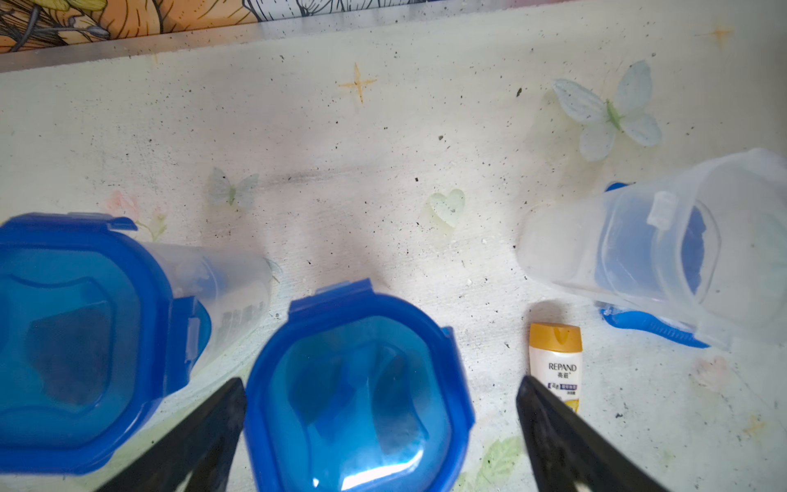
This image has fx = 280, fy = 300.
- TCP correction for the blue lid at (102,344): Left by 10.0 cm, then up by 1.3 cm
- forward TCP travel left to the blue lid at (102,344): 0.9 cm
